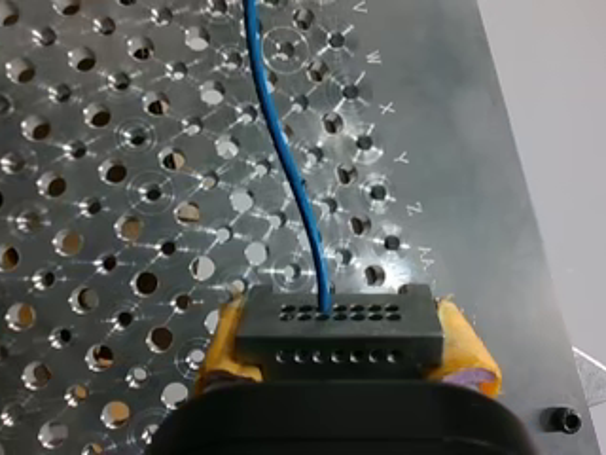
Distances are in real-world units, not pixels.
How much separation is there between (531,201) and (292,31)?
115 mm

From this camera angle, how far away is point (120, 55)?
8.06 inches

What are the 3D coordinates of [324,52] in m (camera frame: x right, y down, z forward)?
(0.008, -0.066, 0.217)

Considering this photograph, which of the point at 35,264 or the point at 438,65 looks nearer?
the point at 35,264

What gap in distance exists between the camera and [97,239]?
0.198 m

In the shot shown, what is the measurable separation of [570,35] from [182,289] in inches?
7.90

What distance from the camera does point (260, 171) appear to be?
211 millimetres

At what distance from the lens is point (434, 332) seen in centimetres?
10.6

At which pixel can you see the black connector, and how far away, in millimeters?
(338, 332), 108 millimeters

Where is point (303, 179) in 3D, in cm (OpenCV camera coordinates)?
(0.0, -1.8, 21.0)

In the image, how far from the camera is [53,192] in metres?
0.198

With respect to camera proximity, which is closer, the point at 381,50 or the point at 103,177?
the point at 103,177

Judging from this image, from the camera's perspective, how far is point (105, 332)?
0.196 meters

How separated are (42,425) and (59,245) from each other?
0.194ft

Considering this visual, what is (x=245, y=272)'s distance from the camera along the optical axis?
20.5 centimetres

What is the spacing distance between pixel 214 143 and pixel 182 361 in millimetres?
78

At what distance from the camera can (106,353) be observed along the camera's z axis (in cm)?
19.7
